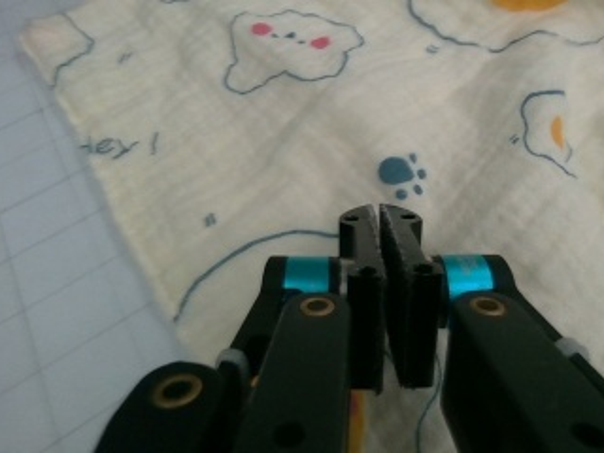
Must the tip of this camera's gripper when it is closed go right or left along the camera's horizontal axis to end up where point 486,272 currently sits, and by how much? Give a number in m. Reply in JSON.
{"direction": "right", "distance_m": 0.018}

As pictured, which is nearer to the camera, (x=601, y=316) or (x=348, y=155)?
(x=601, y=316)

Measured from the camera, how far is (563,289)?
0.333ft

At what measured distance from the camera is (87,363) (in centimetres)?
11.2

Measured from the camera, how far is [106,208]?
0.447ft

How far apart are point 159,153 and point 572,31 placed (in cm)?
15.7

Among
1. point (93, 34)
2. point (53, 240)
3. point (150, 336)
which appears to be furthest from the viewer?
point (93, 34)

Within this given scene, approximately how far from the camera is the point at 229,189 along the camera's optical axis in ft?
0.435

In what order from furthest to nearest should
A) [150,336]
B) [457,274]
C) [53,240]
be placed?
[53,240] > [150,336] > [457,274]

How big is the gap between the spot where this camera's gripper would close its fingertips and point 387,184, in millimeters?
20

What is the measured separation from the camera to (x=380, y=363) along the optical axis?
0.255 ft

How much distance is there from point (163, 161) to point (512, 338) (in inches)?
4.74

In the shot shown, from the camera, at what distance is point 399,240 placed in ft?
0.278

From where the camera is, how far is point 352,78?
0.149 m

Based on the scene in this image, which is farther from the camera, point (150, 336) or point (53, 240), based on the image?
point (53, 240)

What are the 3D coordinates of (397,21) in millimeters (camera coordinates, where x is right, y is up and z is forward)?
(38, 82, 161)

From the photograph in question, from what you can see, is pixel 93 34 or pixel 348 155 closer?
pixel 348 155

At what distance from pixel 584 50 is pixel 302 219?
0.119m

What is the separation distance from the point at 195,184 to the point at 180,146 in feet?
0.059

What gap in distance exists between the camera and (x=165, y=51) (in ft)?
0.561

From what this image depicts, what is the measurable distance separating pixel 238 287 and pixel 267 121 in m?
0.061

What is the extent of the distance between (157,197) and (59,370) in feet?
0.182

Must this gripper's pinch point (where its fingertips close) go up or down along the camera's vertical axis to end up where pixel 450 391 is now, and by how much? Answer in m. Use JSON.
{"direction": "down", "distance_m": 0.023}

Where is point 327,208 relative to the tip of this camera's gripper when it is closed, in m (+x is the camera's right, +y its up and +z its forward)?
(-0.010, 0.012, 0.008)

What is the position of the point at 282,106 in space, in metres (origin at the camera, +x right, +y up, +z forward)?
(-0.007, 0.043, 0.147)

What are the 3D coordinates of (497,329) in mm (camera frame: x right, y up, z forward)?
(30, -16, 61)

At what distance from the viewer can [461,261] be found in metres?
0.080
